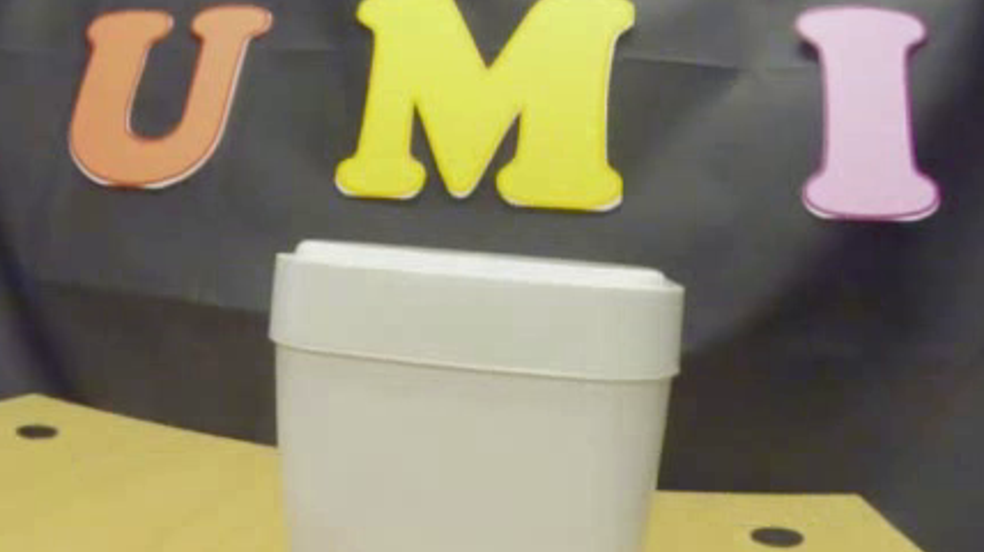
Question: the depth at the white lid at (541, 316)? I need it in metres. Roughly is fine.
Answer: 0.31 m

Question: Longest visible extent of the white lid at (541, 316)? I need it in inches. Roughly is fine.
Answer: 7 in

